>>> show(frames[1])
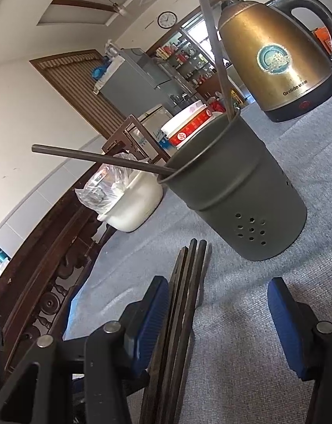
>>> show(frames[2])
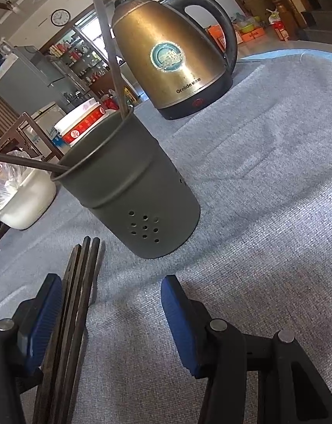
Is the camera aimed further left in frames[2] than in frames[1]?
no
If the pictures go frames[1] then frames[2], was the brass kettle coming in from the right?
yes
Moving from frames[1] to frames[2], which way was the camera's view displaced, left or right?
right
